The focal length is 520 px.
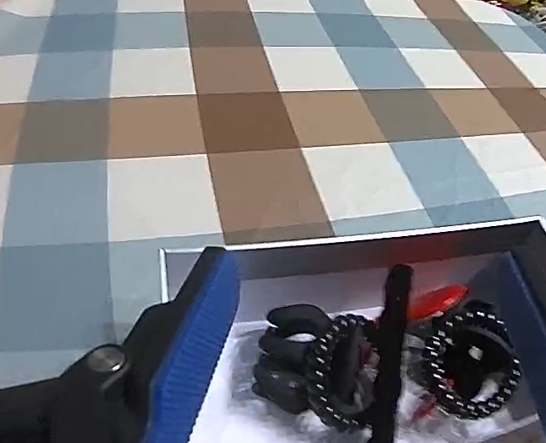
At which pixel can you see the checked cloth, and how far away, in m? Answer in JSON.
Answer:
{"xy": [200, 128], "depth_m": 0.338}

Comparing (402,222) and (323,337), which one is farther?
(402,222)

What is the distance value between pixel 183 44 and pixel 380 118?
0.566 ft

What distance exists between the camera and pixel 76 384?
0.08 m

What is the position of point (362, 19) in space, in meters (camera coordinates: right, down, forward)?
(0.085, -0.198, 0.472)

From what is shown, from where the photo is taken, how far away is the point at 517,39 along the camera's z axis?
500 millimetres

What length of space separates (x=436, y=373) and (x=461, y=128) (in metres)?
0.23

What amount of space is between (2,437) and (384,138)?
1.064 ft

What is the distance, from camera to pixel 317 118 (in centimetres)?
36.1

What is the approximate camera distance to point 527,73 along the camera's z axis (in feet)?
1.49

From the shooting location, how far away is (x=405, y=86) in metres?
0.40

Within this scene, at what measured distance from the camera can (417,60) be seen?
17.13 inches

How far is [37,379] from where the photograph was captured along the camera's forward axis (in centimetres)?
21.6

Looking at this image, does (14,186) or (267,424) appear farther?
(14,186)

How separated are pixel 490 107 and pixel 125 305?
331 mm

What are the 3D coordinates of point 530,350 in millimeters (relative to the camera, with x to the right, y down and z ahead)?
(49, 27, 90)

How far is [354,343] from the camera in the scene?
0.20m

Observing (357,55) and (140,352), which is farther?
(357,55)
